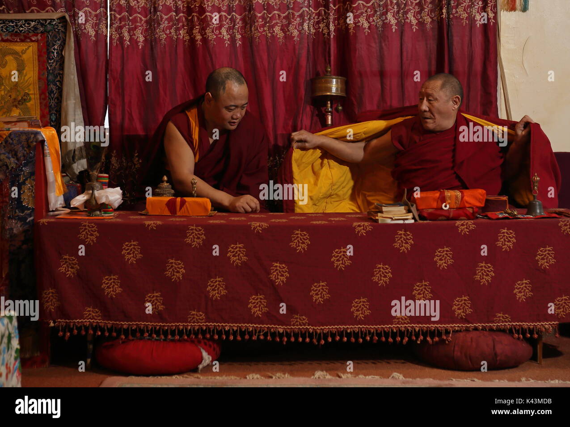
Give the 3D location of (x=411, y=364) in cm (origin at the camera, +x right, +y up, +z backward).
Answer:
(62, -75, -261)

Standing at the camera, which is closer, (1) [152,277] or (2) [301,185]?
(1) [152,277]

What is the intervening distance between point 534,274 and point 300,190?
1.47m

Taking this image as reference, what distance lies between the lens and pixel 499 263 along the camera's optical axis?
2.52m

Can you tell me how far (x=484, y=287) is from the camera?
2.51m

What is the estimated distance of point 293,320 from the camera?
251 cm

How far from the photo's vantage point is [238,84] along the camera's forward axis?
3.14m

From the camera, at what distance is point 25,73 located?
3.59 m

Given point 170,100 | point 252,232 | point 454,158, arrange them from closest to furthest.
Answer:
point 252,232 → point 454,158 → point 170,100

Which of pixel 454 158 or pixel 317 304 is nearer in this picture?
pixel 317 304

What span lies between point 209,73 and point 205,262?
1775 millimetres

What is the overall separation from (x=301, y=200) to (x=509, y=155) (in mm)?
1299

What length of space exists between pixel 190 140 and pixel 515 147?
1.97 metres

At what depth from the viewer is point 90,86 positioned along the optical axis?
3.75 metres

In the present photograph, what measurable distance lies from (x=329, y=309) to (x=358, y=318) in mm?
144

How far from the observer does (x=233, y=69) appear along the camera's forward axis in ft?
10.4

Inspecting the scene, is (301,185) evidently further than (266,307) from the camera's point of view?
Yes

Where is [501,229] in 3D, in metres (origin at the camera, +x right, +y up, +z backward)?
(1.04, -0.08, -2.53)

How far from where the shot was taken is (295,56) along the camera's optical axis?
3774 mm

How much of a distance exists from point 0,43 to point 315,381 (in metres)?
3.09

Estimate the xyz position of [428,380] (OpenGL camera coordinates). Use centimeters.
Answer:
(64, -74, -234)

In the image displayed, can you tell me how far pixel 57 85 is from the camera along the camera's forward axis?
11.9 feet

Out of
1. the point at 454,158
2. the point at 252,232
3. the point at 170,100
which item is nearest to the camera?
the point at 252,232
